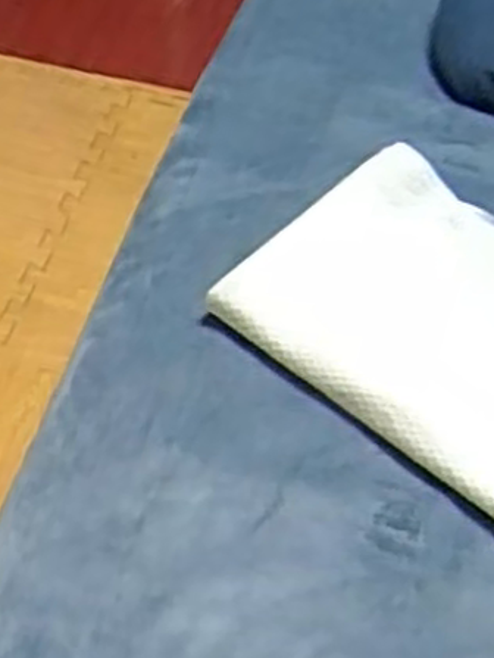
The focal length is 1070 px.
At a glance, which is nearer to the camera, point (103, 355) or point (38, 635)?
point (38, 635)

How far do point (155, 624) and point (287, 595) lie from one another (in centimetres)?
6.4

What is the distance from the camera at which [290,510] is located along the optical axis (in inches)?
20.27

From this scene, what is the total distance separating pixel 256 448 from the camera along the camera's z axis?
0.53 m

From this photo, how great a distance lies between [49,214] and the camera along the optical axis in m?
1.53

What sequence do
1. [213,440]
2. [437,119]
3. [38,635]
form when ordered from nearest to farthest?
[38,635]
[213,440]
[437,119]

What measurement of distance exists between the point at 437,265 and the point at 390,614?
199 millimetres

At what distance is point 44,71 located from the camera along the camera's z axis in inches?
65.50

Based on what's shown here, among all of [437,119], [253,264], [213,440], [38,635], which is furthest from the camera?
[437,119]

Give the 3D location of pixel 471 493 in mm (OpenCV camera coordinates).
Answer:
(107, 79, 507)

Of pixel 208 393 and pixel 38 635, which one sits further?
pixel 208 393

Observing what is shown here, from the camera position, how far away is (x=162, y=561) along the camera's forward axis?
1.629ft

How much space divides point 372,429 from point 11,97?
1.20 meters

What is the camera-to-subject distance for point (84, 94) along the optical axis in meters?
1.62

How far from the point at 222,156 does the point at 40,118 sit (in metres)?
0.96

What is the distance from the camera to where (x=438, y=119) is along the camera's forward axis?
2.322 ft

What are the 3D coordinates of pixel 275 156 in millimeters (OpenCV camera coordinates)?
(17, -105, 683)

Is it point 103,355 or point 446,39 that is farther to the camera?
point 446,39

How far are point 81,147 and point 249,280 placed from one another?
1.03m

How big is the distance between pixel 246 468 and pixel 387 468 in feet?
0.23

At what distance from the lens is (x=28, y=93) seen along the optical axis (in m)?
1.61

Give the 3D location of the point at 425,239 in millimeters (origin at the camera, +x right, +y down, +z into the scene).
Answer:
(97, -48, 598)

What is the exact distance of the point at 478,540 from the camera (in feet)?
1.66
